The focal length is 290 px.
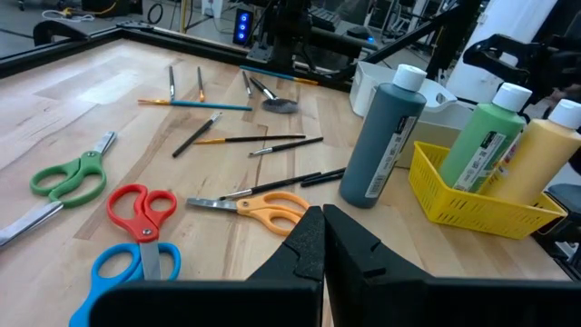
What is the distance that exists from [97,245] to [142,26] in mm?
659

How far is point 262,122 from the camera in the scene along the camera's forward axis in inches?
18.56

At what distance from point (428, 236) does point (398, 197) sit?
0.066m

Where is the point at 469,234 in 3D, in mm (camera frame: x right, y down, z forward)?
(211, 82, 349)

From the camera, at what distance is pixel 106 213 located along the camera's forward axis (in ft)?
0.825

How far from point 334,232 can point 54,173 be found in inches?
11.97

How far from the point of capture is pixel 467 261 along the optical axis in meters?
0.310

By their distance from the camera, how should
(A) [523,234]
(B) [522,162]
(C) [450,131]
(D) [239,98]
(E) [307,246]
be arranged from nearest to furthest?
(E) [307,246] → (B) [522,162] → (A) [523,234] → (C) [450,131] → (D) [239,98]

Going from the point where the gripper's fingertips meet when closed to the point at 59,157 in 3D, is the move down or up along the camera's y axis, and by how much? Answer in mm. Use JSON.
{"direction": "up", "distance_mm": 28}

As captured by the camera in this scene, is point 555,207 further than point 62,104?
No

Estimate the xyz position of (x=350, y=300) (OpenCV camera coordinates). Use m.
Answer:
(0.014, 0.031, 0.069)

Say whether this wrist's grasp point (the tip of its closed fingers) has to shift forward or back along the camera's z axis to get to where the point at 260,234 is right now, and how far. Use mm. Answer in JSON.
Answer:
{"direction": "forward", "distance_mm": 165}

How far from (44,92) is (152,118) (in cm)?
14.8

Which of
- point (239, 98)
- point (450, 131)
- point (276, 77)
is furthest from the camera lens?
point (276, 77)

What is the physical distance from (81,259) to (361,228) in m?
0.223

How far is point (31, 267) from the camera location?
0.200 metres

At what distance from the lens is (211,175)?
1.080 feet

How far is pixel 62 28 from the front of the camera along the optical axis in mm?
524

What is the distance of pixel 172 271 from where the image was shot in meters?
0.217

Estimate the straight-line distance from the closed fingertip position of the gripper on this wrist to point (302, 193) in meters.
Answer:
0.233

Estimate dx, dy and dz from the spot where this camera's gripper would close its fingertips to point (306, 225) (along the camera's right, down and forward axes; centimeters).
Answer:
(-0.6, -0.2, -2.3)

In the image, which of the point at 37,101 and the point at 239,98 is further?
the point at 239,98

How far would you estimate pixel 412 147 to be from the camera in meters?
0.429

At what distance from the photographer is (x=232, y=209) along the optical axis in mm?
286

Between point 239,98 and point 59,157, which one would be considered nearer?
point 59,157

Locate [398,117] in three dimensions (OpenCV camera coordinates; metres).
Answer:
(0.100, -0.047, 0.280)

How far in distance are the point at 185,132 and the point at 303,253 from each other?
36.1 cm
